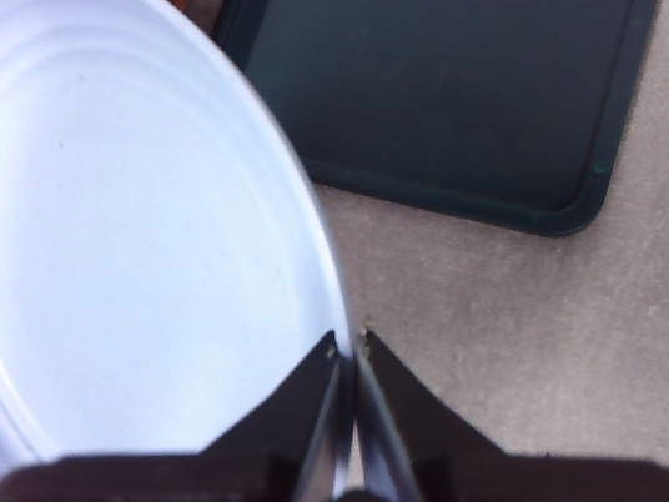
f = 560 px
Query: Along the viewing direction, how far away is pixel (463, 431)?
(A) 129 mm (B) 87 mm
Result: (B) 87 mm
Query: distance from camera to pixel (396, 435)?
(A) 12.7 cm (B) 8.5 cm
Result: (B) 8.5 cm
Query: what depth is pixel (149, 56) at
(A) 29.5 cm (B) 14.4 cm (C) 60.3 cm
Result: (B) 14.4 cm
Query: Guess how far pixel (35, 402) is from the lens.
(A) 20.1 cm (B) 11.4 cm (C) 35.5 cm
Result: (A) 20.1 cm
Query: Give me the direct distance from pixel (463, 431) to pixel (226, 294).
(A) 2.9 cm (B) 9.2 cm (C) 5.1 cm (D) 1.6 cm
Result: (B) 9.2 cm
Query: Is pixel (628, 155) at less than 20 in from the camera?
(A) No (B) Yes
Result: (B) Yes
